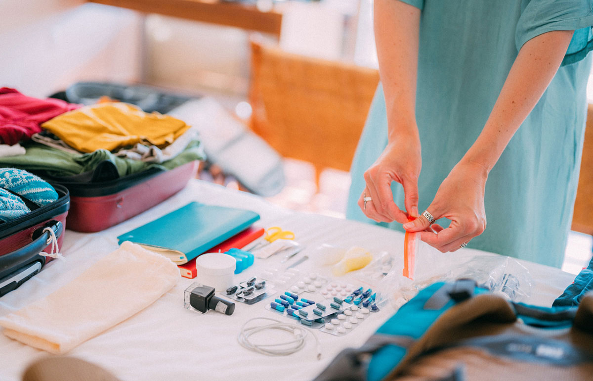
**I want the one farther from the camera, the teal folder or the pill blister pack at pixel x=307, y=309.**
teal folder

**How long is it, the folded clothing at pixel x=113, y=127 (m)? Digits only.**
0.30

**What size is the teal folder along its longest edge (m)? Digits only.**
0.27

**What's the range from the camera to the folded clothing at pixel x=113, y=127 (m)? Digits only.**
1.58

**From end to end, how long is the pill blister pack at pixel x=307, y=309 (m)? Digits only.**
0.13

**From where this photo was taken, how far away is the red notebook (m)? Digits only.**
1.44

